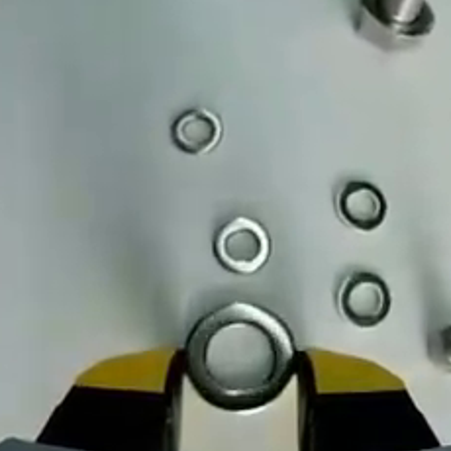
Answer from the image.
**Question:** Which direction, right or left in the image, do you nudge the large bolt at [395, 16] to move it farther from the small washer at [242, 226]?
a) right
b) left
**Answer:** a

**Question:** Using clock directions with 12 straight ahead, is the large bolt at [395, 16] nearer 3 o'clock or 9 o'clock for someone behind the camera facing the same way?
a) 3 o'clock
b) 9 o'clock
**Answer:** a

